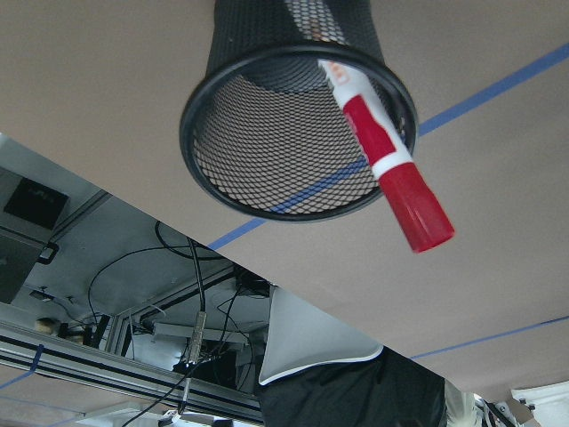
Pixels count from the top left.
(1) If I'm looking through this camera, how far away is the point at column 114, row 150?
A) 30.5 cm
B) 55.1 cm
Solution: A
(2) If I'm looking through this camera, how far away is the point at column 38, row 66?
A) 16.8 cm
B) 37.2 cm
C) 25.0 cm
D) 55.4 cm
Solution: C
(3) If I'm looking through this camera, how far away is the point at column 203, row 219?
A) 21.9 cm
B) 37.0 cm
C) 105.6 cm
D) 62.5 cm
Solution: B
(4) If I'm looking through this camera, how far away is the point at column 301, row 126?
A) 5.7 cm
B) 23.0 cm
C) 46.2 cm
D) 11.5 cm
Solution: B
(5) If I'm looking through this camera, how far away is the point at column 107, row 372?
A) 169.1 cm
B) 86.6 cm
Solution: B
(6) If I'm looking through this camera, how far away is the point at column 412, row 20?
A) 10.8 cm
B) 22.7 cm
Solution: B
